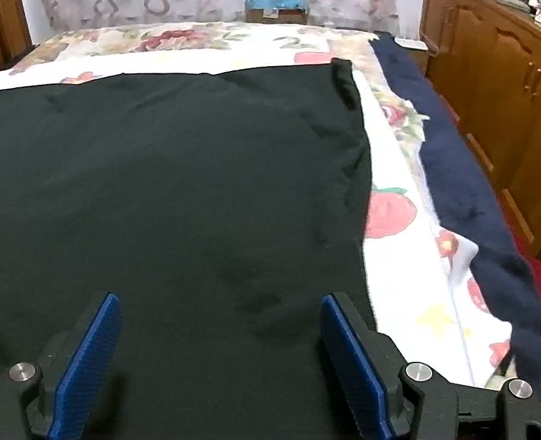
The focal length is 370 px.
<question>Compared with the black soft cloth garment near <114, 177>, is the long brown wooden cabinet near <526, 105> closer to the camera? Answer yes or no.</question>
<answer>no</answer>
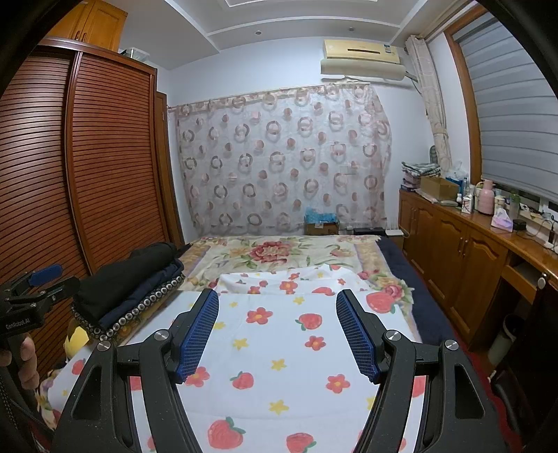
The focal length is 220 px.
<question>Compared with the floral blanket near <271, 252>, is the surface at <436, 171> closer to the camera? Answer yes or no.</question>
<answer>no</answer>
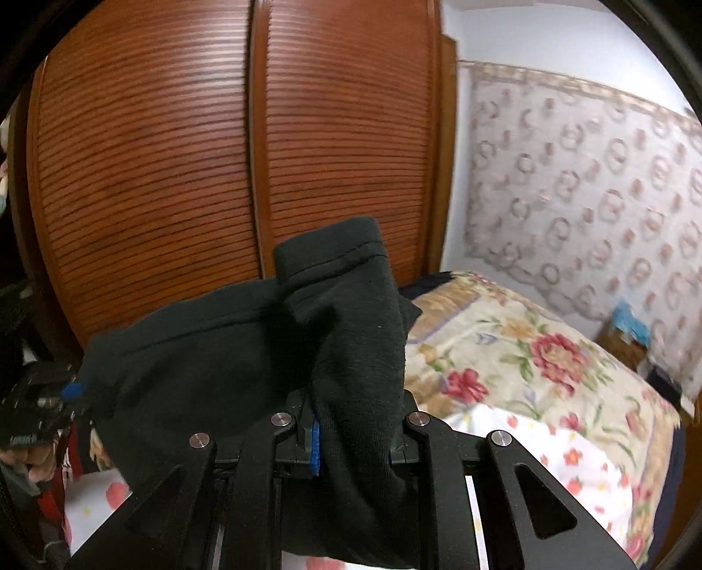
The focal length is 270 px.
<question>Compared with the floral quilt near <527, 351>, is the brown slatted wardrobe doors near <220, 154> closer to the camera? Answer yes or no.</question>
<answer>yes</answer>
